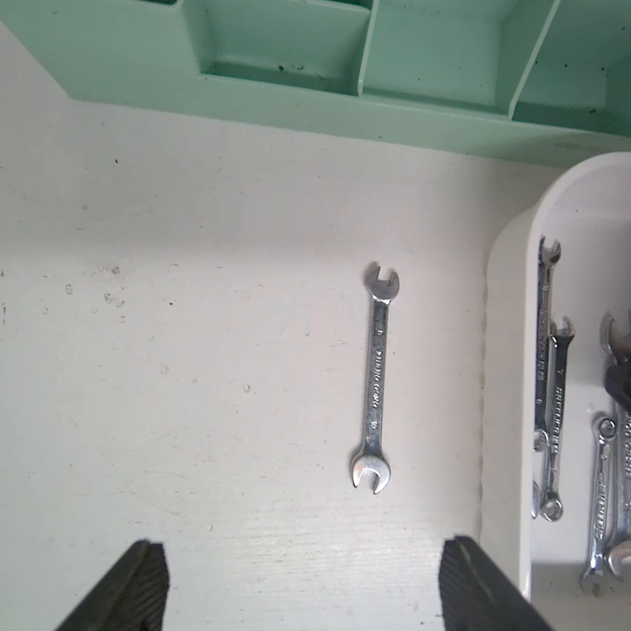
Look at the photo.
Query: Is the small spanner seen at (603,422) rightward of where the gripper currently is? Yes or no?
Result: yes
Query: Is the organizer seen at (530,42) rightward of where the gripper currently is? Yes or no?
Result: yes
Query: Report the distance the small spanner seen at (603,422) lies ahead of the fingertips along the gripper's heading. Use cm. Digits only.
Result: 14.8
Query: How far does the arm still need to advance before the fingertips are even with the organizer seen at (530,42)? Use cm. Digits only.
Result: 18.6
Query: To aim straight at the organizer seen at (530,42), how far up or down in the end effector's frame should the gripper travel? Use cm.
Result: up by 10.1
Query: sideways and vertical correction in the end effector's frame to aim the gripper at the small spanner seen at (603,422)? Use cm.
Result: right by 18.1, down by 9.1
